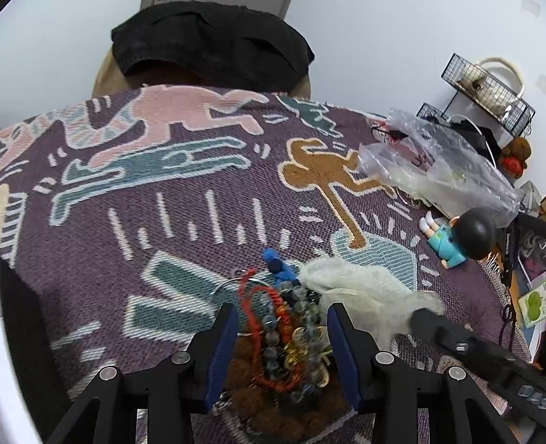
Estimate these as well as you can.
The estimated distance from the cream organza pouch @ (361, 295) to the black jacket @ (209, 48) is 56.5 cm.
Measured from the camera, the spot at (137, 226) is 19.2 cm away.
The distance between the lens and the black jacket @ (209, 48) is 45.2 cm.
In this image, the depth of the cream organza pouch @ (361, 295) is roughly 14.3 cm.
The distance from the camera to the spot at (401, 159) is 33.3 cm.
